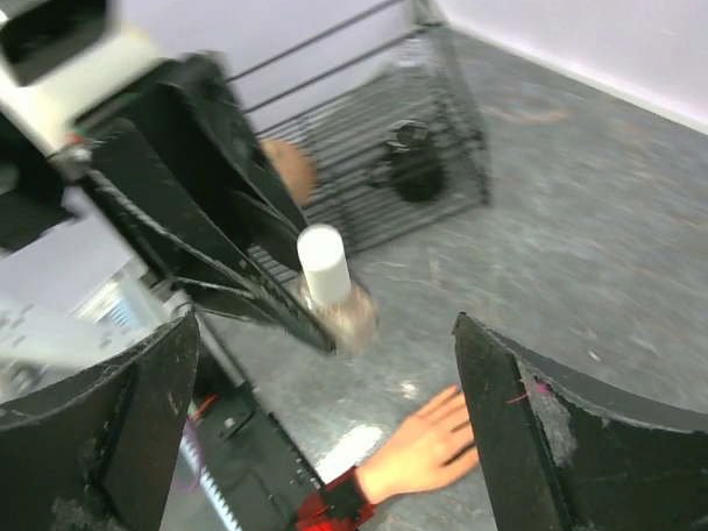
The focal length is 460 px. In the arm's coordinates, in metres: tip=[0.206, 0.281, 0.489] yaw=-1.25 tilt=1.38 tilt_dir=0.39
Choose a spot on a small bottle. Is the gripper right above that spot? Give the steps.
Small bottle: pixel (339, 302)
Spot straight below the gripper: (455, 460)
Error right in the image ~ -0.003 m
Error up in the image ~ 0.018 m
Image right, in the arm's axes = (cos(yaw), sin(yaw)) = (cos(-1.25), sin(-1.25)) = (0.315, -0.949)
Image up, in the arm's axes = (-sin(yaw), cos(yaw)) = (0.949, 0.315)
Move = error right * image right + error up * image up = -0.003 * (0.315, -0.949) + 0.018 * (0.949, 0.315) = (0.016, 0.009) m
Target = tip + move = (0.206, 0.281) + (0.016, 0.009) = (0.222, 0.290) m
Distance to move = sqrt(0.016**2 + 0.009**2) = 0.018 m
Lined up (within 0.02 m)? 0.018 < 0.02, so yes
